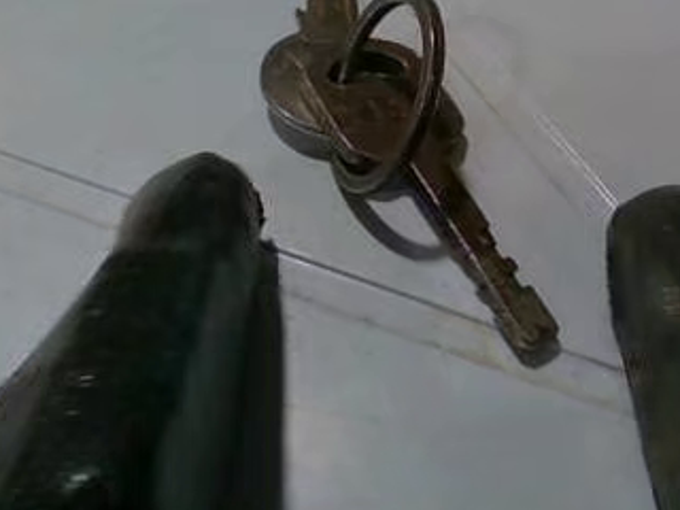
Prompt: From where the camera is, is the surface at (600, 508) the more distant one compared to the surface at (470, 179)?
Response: nope

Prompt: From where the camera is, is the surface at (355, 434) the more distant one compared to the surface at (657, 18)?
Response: nope

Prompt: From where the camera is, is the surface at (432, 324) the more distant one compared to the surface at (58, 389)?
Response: yep

